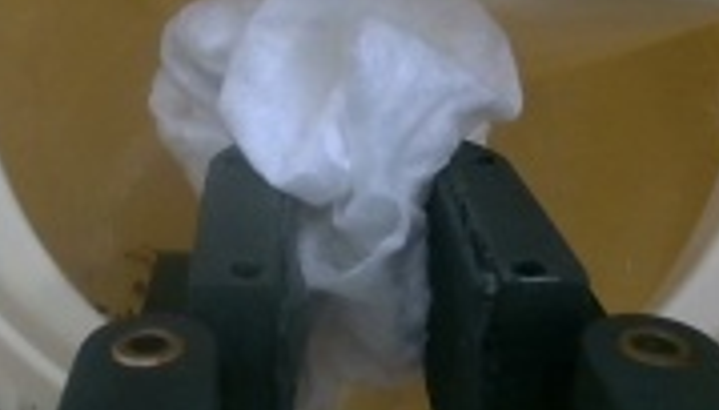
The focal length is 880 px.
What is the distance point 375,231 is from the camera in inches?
3.68

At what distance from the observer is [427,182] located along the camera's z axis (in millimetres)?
96

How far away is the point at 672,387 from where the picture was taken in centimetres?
6.9

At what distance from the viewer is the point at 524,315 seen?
0.08 m

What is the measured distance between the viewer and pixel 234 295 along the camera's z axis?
75 mm

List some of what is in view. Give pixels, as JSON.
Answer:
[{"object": "crumpled white tissue", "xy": [343, 98]}]

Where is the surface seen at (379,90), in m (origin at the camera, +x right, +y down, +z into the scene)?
(0.002, -0.012, 0.094)

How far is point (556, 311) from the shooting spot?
79 millimetres

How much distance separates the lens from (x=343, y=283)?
0.306ft

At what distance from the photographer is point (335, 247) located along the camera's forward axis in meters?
0.10
